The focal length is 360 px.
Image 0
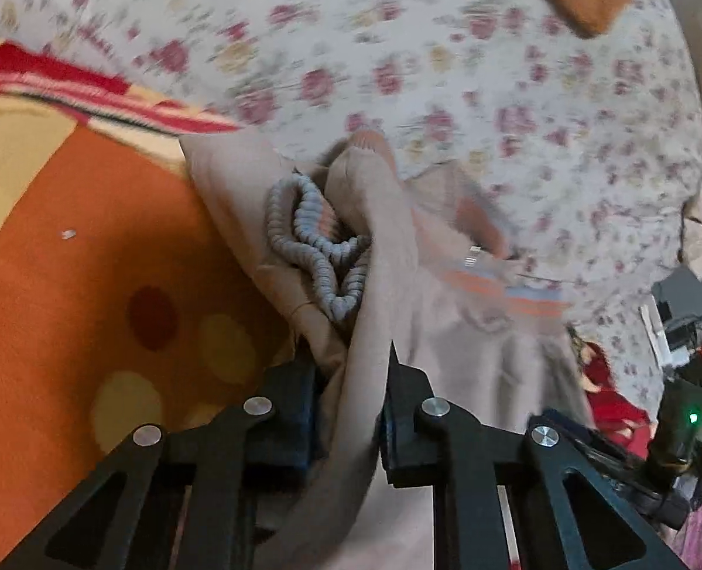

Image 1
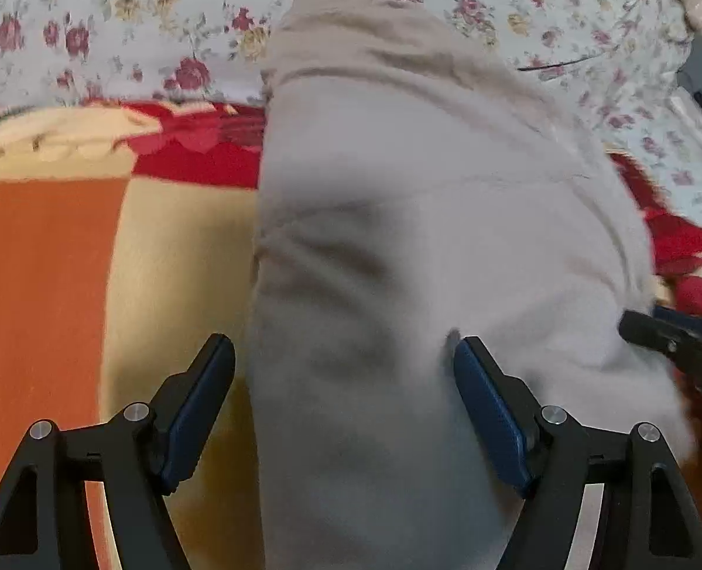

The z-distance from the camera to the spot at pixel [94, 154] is 7.5 inches.
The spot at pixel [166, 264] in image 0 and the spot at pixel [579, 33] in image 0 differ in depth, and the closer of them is the spot at pixel [166, 264] in image 0.
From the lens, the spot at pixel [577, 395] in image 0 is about 13.1 inches away.
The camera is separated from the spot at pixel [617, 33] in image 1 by 11.3 inches.
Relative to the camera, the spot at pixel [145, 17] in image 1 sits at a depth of 6.4 inches.
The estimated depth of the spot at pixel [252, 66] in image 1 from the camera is 8.5 inches.
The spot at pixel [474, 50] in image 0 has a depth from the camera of 10.4 inches.
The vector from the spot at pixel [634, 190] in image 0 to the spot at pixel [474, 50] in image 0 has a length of 16.1 inches.
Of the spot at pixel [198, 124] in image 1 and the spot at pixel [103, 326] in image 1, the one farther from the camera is the spot at pixel [198, 124] in image 1.
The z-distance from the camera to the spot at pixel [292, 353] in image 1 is 4.5 inches.
